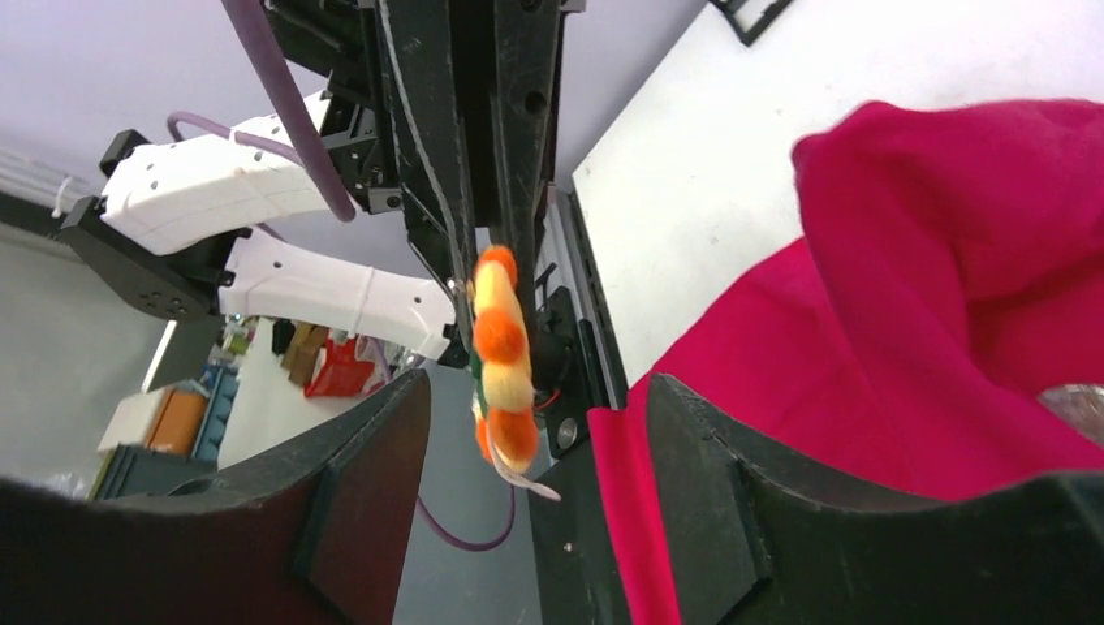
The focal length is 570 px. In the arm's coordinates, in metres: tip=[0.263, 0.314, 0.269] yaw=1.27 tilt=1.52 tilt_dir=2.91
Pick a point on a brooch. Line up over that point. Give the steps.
Brooch: at (501, 352)
Where the gripper would land: (536, 380)
Offset right in the image ~ 0.001 m
Offset up in the image ~ 0.004 m
Image right, in the arm's axes = (cos(yaw), sin(yaw)) = (cos(1.27), sin(1.27)) = (0.296, 0.955)
Image up, in the arm's axes = (-sin(yaw), cos(yaw)) = (-0.955, 0.296)
Move = offset right * image right + offset up * image up = 0.001 * (0.296, 0.955) + 0.004 * (-0.955, 0.296) = (-0.004, 0.002) m
Goal = tip + move = (0.263, 0.314) + (-0.004, 0.002) = (0.259, 0.316) m
Length of the move = sqrt((-0.004)**2 + 0.002**2) = 0.004 m
Already lined up (within 0.02 m)? 0.004 < 0.02, so yes
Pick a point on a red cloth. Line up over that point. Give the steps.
Red cloth: at (911, 298)
Where the gripper would land: (536, 380)
Offset right in the image ~ 0.045 m
Offset up in the image ~ 0.068 m
Image right, in the arm's axes = (cos(yaw), sin(yaw)) = (cos(1.27), sin(1.27)) = (0.296, 0.955)
Image up, in the arm's axes = (-sin(yaw), cos(yaw)) = (-0.955, 0.296)
Move = offset right * image right + offset up * image up = 0.045 * (0.296, 0.955) + 0.068 * (-0.955, 0.296) = (-0.052, 0.063) m
Goal = tip + move = (0.263, 0.314) + (-0.052, 0.063) = (0.211, 0.377) m
Length of the move = sqrt((-0.052)**2 + 0.063**2) = 0.082 m
Already lined up (within 0.02 m)? 0.082 >= 0.02, so no
